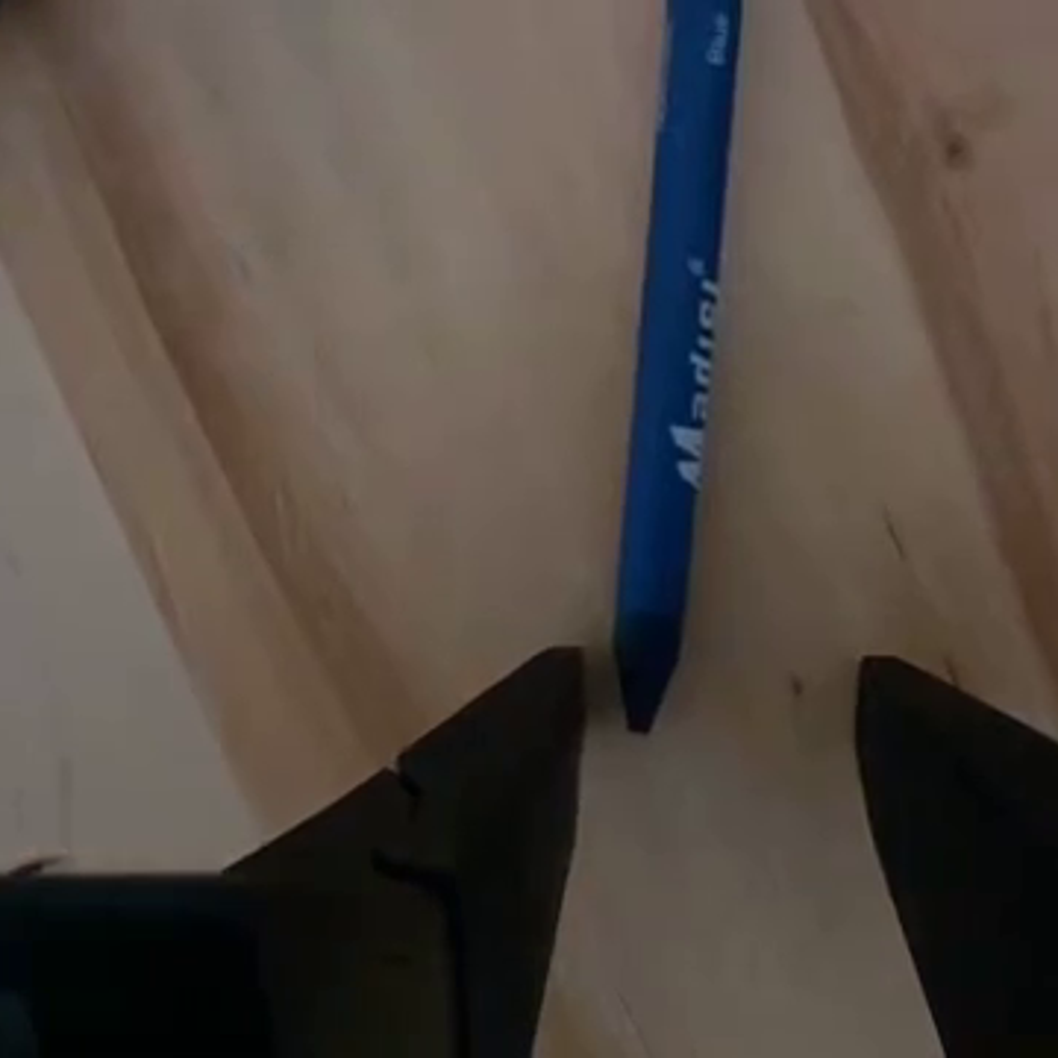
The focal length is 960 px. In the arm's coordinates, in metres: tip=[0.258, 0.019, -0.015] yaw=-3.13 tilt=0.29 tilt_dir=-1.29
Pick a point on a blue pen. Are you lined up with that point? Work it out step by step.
Blue pen: at (680, 351)
Going straight down, the gripper lands at: (737, 701)
Offset right in the picture ≈ -0.007 m
Offset up in the picture ≈ 0.039 m
Picture right, in the arm's axes = (cos(yaw), sin(yaw)) = (cos(-3.13), sin(-3.13)) = (-1.000, -0.012)
Picture up, in the arm's axes = (-sin(yaw), cos(yaw)) = (0.012, -1.000)
Move = offset right × picture right + offset up × picture up = -0.007 × (-1.000, -0.012) + 0.039 × (0.012, -1.000) = (0.007, -0.039) m
New position = tip + move = (0.258, 0.019) + (0.007, -0.039) = (0.265, -0.020) m
Distance to move = √(0.007² + (-0.039)²) = 0.040 m
Lined up (within 0.02 m)? 0.040 ≥ 0.02, so no
